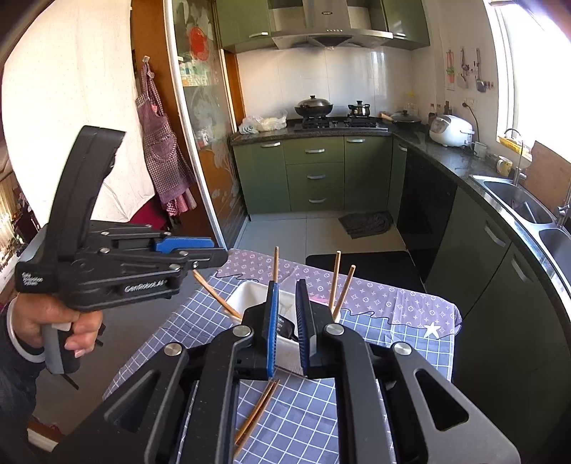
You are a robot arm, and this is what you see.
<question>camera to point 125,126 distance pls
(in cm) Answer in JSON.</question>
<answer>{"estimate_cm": 86.0}</answer>
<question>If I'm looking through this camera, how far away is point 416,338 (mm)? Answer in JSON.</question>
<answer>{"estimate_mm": 331}</answer>
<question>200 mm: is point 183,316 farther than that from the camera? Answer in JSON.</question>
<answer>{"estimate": true}</answer>
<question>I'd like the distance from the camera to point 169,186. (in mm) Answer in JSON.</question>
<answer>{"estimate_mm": 1171}</answer>
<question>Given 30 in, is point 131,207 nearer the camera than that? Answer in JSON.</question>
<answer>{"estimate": false}</answer>
